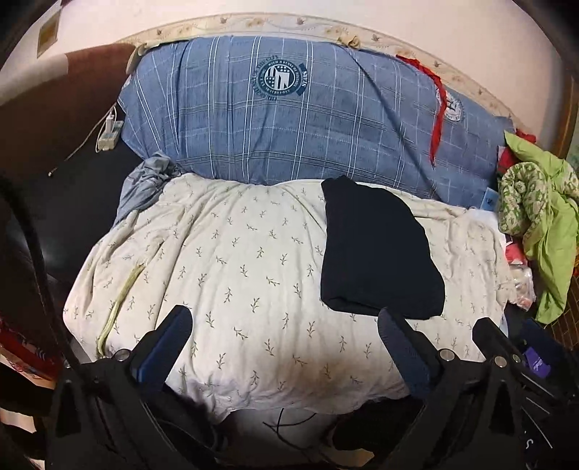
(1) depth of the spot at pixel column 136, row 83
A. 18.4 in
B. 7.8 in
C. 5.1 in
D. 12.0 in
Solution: A
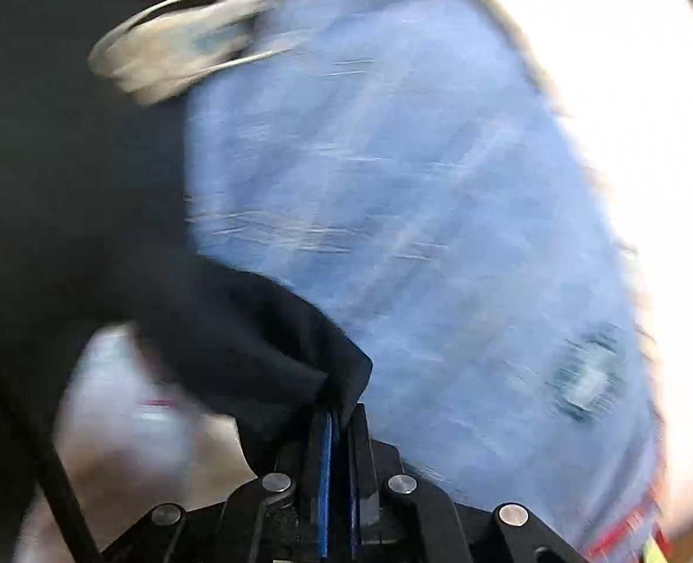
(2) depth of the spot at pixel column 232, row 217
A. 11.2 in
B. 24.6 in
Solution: A
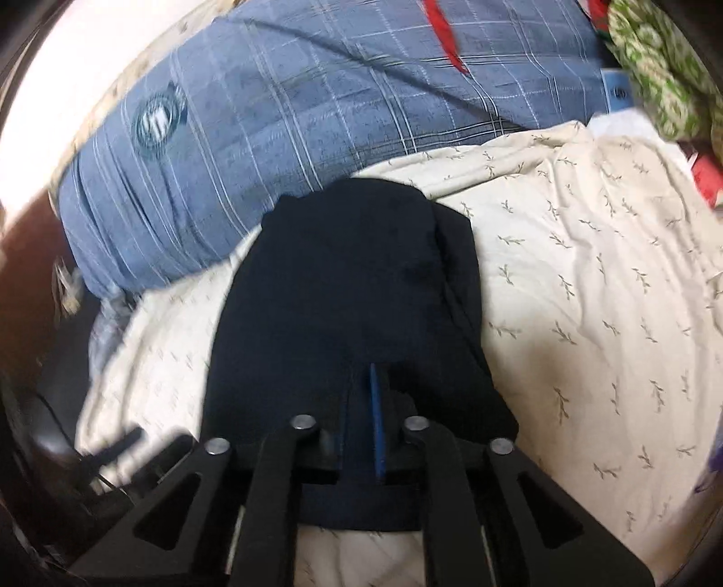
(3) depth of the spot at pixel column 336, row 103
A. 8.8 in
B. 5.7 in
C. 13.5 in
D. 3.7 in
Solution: C
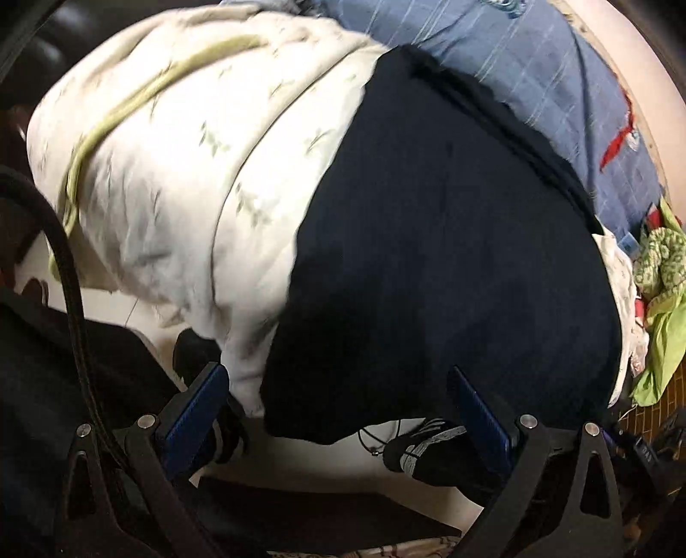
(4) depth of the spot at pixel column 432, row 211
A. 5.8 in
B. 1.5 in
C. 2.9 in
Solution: A
